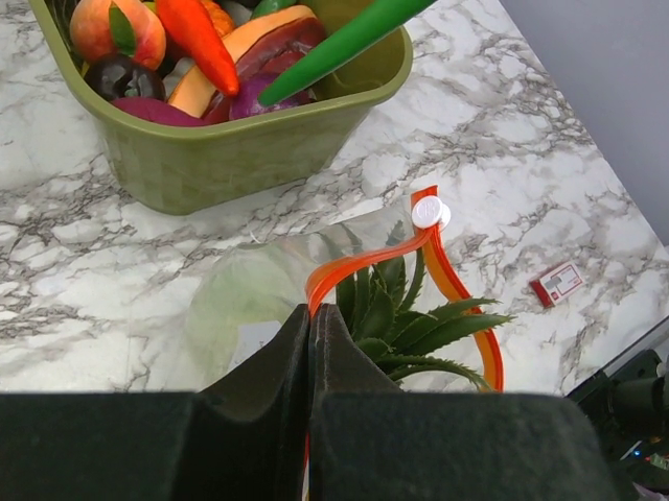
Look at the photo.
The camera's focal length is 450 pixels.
From the camera, how far is the spot at column 646, row 162?
27.4 inches
How far off is the spot at column 21, row 126 from whoever took this picture?
16.8 inches
Tell me: the spot at column 493, row 57 or the spot at column 17, row 115, which is nearer the camera?
the spot at column 17, row 115
Depth of the spot at column 623, row 480 from the viewer?
19.5 inches
Which is nearer to us in this shot, the spot at column 329, row 163 or the spot at column 480, row 147?
the spot at column 329, row 163
Not the pixel distance, the real one: how far is the spot at column 480, row 147 from the spot at column 17, row 115?
21.1 inches
What's the as-the-crow-flies distance from the spot at column 623, row 480 to the spot at column 329, row 163?
19.0 inches
